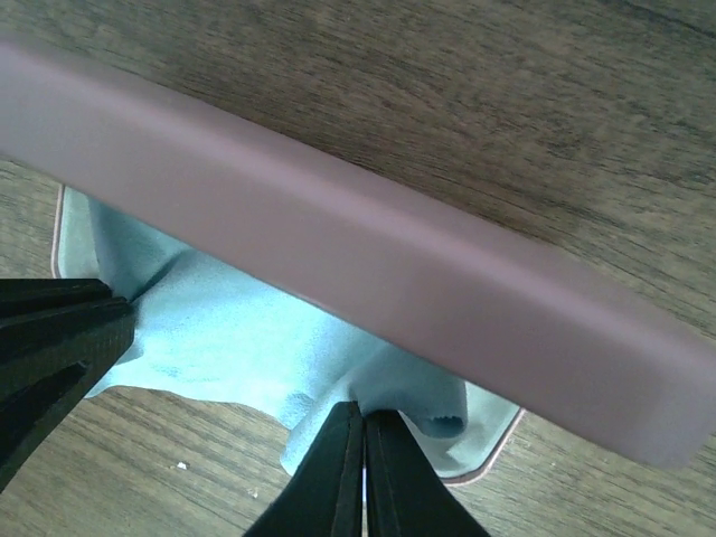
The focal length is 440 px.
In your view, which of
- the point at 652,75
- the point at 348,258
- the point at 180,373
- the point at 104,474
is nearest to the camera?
the point at 348,258

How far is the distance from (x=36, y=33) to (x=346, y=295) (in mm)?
167

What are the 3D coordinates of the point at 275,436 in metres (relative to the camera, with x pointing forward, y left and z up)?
(0.170, 0.031, -0.066)

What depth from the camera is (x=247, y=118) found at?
138mm

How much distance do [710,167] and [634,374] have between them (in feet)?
0.307

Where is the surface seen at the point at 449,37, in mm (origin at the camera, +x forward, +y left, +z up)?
(118, -25, 63)

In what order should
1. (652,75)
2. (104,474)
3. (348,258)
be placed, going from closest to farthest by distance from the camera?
(348,258)
(652,75)
(104,474)

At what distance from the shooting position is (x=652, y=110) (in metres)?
0.110

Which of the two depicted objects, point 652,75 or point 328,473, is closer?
point 328,473

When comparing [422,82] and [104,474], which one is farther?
[104,474]

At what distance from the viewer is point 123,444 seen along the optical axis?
193mm

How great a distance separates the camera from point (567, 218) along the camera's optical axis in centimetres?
12.2

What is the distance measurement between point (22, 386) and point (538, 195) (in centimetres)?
12.9

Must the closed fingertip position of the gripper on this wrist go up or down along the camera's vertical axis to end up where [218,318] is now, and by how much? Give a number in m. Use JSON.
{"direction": "up", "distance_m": 0.021}

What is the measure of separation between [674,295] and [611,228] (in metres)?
0.026

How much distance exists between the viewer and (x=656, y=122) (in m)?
0.111

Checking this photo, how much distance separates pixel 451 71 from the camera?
120 mm

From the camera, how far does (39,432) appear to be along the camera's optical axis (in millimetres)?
95

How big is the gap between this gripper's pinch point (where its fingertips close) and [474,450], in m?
0.062

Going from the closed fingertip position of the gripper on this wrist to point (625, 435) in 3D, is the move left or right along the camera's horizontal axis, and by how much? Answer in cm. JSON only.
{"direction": "right", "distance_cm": 3.0}

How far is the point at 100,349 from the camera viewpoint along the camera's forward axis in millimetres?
102

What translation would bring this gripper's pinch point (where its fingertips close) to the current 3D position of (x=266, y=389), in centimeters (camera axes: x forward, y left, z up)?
(4.7, 3.1, -0.5)

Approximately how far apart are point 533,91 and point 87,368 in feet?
0.432

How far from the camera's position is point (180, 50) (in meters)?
0.138

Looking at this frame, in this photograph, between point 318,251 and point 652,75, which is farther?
point 652,75

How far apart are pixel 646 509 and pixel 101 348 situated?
0.169m

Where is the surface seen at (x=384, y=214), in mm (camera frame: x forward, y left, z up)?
(53, -3, 7)
